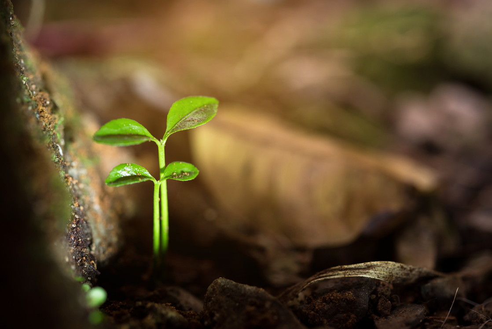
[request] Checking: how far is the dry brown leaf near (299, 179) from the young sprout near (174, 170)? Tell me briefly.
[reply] roughly 0.071 metres
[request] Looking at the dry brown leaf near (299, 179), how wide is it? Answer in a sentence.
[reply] I'd estimate 0.040 metres.
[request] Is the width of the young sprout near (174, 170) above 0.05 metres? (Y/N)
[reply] N.
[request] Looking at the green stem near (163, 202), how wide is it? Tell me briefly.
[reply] 0.002 metres
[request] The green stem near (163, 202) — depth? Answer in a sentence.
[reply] I'd estimate 0.108 metres.
